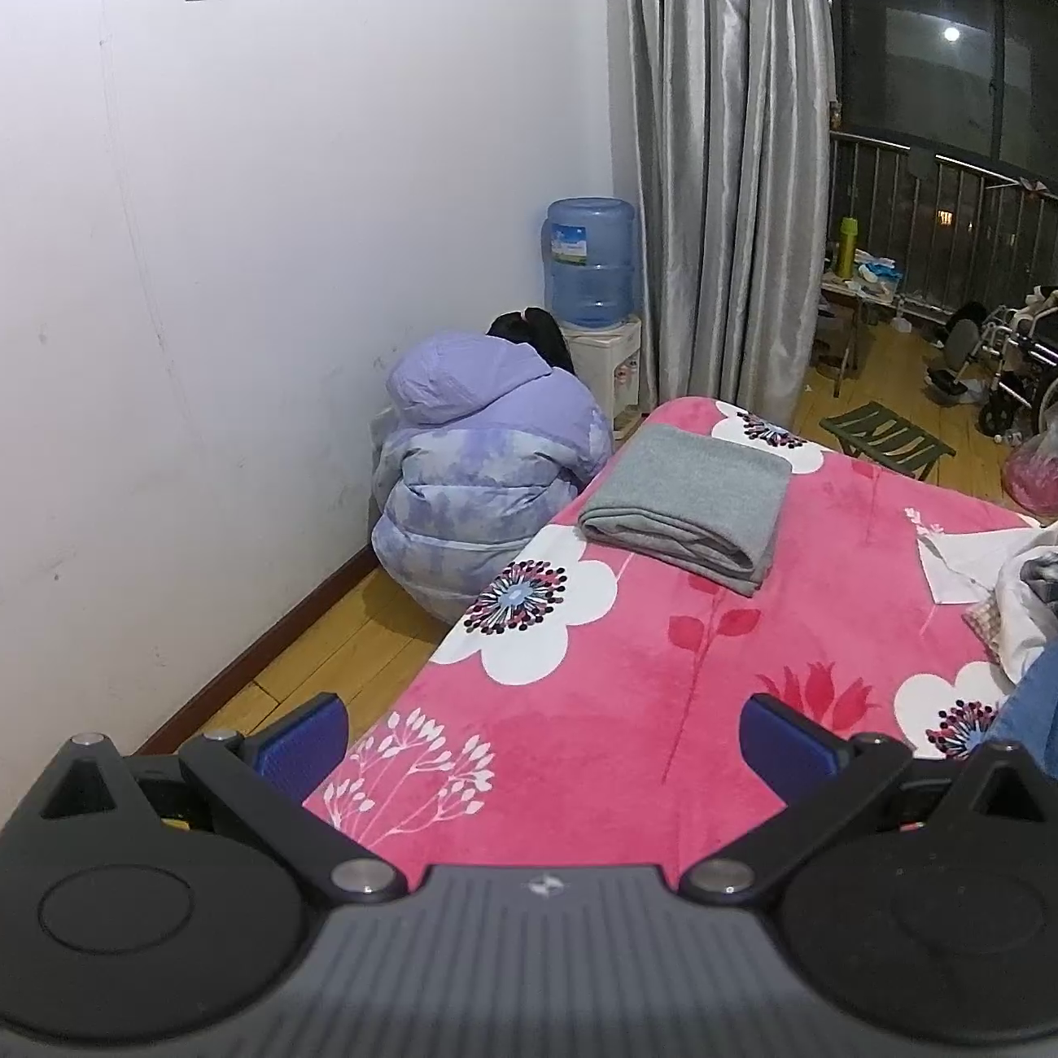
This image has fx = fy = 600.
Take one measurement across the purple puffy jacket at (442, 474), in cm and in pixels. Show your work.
Physical span: about 57.2 cm
Opposite edges: (373, 547), (560, 351)
Span in the image = sqrt((560 - 373)^2 + (547 - 351)^2) = 271 px
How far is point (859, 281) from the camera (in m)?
1.819
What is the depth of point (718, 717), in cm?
58.3
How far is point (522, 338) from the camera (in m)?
1.230
